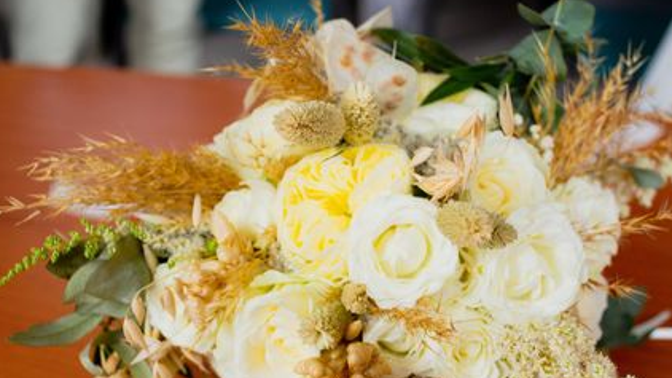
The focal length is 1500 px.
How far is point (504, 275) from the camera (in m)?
0.77
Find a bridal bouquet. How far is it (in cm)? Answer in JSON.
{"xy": [368, 273], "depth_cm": 75.0}
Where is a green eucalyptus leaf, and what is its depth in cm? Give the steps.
Pixel: (58, 330)
Endpoints: (11, 342), (101, 319)
Size in the image = sqrt((101 - 11)^2 + (342 - 319)^2) = 93 px
True size ≈ 5.3 cm
Distance from the camera = focal length * true size / size in the image = 1500 * 5.3 / 93 = 85.5 cm
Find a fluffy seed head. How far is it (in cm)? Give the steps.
Pixel: (473, 227)
Endpoints: (438, 216), (515, 238)
Size in the image = sqrt((515 - 438)^2 + (238 - 216)^2) = 80 px
True size ≈ 4.0 cm
Distance from the camera = focal length * true size / size in the image = 1500 * 4.0 / 80 = 75.0 cm
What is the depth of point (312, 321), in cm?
76.7
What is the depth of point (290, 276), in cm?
79.7
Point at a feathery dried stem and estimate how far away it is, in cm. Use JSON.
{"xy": [125, 179], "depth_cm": 81.3}
